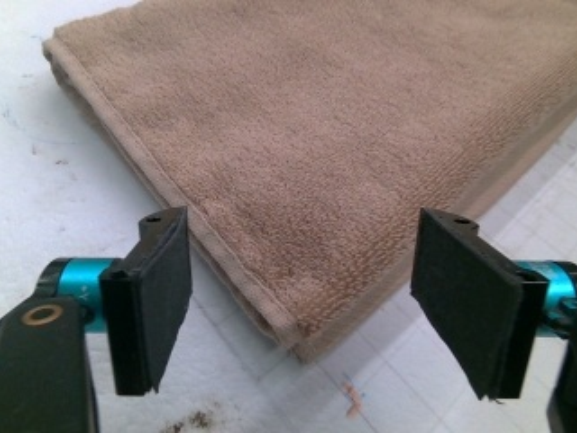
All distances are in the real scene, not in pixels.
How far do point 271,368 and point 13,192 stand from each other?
12.5 centimetres

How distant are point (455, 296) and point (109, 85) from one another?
15.9cm

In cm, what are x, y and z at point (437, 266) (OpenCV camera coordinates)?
(3.4, 1.2, 9.3)

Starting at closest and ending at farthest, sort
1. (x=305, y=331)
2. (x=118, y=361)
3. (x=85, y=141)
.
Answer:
(x=118, y=361) < (x=305, y=331) < (x=85, y=141)

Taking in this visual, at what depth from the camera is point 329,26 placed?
22.3 cm

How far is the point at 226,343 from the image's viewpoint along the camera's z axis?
132 mm

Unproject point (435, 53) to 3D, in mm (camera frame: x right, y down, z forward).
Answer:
(81, -90, 219)

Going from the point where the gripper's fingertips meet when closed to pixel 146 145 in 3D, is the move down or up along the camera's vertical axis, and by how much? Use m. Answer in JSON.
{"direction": "up", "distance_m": 0.035}

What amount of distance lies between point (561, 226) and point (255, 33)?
0.179 metres

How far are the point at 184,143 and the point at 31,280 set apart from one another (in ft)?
0.249

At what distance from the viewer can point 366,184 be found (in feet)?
0.503

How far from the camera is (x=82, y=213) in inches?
5.98

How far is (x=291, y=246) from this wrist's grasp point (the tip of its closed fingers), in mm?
21

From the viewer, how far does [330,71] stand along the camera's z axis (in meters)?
0.199

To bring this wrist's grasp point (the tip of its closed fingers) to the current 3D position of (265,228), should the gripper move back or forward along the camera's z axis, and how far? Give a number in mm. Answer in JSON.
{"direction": "forward", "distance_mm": 23}

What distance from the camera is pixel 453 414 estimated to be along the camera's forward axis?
5.19 inches

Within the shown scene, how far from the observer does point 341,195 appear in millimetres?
149

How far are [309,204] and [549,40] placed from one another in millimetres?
199

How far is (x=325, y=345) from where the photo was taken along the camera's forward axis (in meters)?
0.137

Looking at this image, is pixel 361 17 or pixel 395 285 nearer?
pixel 395 285

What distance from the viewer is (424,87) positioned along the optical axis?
19.8 centimetres

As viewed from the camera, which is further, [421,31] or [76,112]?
[421,31]

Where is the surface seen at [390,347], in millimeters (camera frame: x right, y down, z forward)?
(36, 47, 142)

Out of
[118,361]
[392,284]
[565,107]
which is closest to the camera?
[118,361]

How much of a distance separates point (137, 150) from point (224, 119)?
1.54 inches

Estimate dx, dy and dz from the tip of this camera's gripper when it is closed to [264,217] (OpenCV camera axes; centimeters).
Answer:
(-1.2, -0.6, 2.6)

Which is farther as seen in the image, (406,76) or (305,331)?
(406,76)
